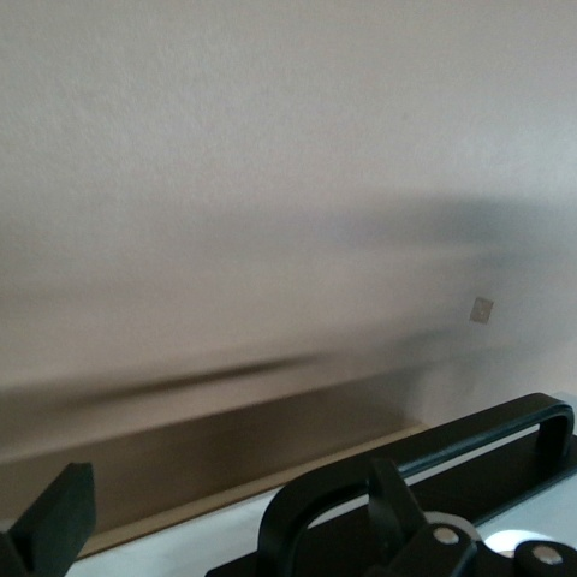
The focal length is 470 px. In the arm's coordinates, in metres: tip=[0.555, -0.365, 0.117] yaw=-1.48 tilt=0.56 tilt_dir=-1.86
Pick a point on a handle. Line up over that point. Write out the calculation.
Handle: at (335, 483)
Going straight down, the gripper lands at: (136, 353)
Offset right in the image ~ 0.046 m
Offset up in the image ~ -0.026 m
Image right, in the arm's axes = (cos(yaw), sin(yaw)) = (cos(-1.48), sin(-1.48)) = (0.091, -0.996)
Image up, in the arm's axes = (-sin(yaw), cos(yaw)) = (0.996, 0.091)
Move = offset right * image right + offset up * image up = 0.046 * (0.091, -0.996) + (-0.026) * (0.996, 0.091) = (-0.022, -0.048) m
Target = tip + move = (0.555, -0.365) + (-0.022, -0.048) = (0.533, -0.413) m
Distance to move = sqrt((-0.022)**2 + (-0.048)**2) = 0.053 m
Lined up already (within 0.02 m)? 0.053 >= 0.02, so no
